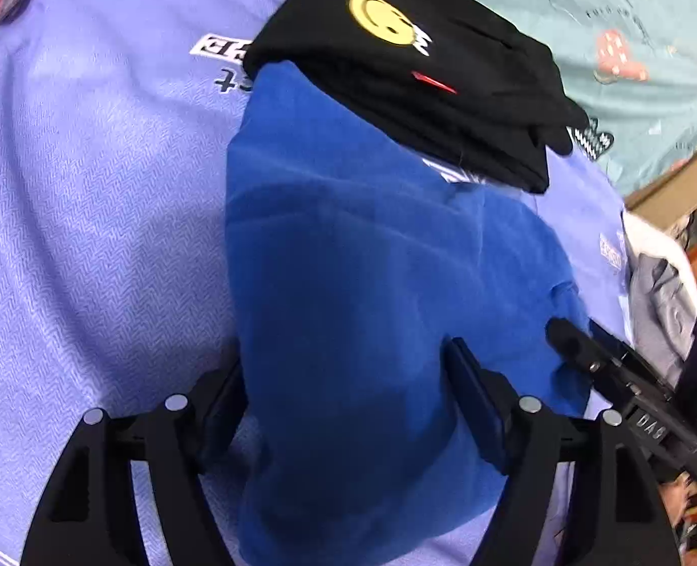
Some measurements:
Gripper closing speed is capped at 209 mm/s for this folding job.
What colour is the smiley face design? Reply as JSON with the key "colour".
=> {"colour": "yellow"}
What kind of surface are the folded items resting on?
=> They are resting on a purplish-blue fabric with some printed lettering.
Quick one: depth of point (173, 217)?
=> 12.4 centimetres.
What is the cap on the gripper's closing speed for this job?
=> 209 mm/s
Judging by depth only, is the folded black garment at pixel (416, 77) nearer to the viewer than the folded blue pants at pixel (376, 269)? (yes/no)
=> No.
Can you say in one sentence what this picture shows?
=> A gripper with black fingers is at a folded blue velvety cloth item, with a folded black garment bearing a yellow smiley face just beyond it.
